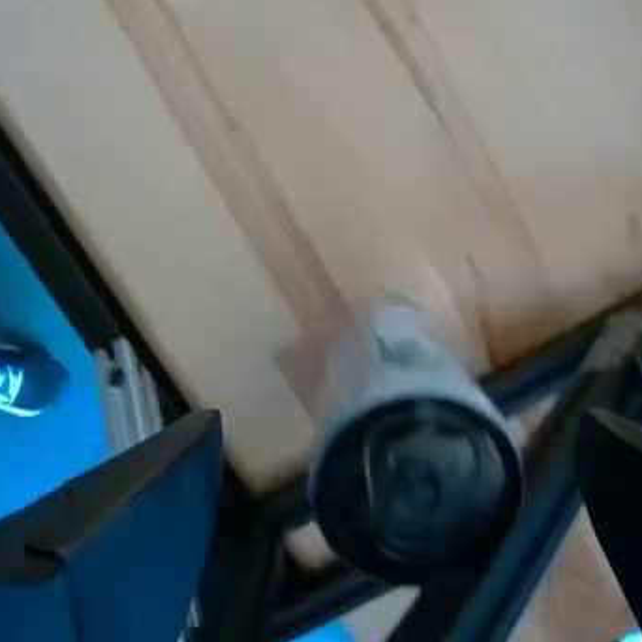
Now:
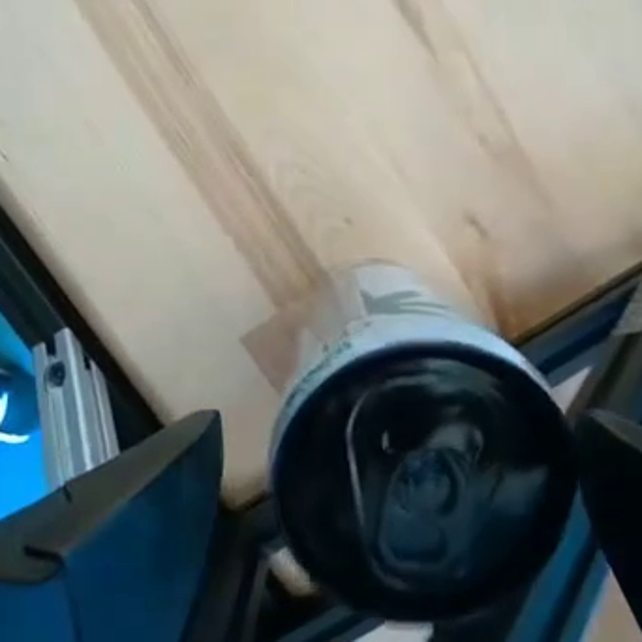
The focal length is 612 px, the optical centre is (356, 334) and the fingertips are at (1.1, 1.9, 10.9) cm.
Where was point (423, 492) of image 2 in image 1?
[416, 495]
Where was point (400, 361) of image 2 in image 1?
[408, 412]
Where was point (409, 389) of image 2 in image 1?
[413, 432]
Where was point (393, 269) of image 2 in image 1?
[401, 310]
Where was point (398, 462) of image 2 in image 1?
[400, 475]
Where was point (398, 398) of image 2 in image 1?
[406, 438]
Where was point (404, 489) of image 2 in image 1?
[404, 493]
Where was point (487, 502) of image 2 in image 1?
[462, 500]
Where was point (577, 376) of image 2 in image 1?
[546, 401]
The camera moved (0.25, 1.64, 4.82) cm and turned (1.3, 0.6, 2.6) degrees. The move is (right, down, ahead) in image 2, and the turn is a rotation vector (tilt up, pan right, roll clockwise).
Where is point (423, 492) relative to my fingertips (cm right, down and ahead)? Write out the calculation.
Same point in image 1: (416, 495)
Lens distortion: small
Corrected for the turn = (416, 495) rotated by (-1.3, -0.6, -2.6) degrees = (417, 507)
Parallax in y = 507 − 492 = 15 px
Pixels from centre = 507 − 334 = 173 px
Depth = (focal length × move down − pixels from centre × move ahead) / parallax = (612 × 1.64 − 173 × 4.82) / 15 = (1003.68 − 833.86) / 15 = 169.82 / 15 = 11.3 cm
Right of the camera = (x − centre x) × depth / focal length = (423 − 356) × 11.3 / 612 = 1.2 cm
Down from the camera = (y − centre y) × depth / focal length = (492 − 334) × 11.3 / 612 = 2.9 cm
From the fingertips = (right, down, depth) − fingertips = (1.2, 2.9, 11.3) − (1.1, 1.9, 10.9) = (0.1, 1.0, 0.4) cm
Between the fingers? maybe
